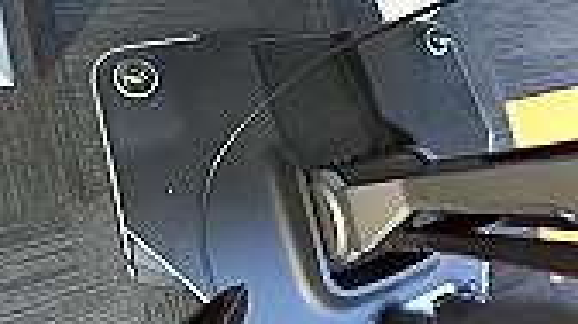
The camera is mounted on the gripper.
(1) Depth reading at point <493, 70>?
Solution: around 104.0 cm
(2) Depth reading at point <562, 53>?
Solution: around 116.1 cm
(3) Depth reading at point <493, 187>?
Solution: around 22.2 cm
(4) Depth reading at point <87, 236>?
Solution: around 60.0 cm
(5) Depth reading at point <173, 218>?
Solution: around 38.8 cm
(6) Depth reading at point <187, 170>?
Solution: around 40.6 cm
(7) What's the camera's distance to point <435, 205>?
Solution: around 26.7 cm
